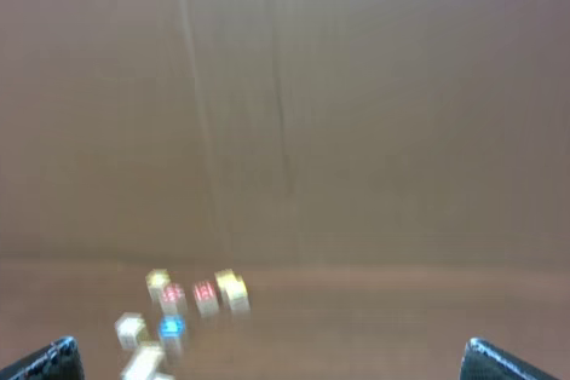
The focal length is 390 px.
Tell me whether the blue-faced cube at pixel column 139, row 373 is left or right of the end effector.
left
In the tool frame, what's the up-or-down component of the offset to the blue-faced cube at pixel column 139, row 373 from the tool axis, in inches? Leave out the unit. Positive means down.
+11.8
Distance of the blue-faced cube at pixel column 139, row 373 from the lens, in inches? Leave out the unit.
18.7
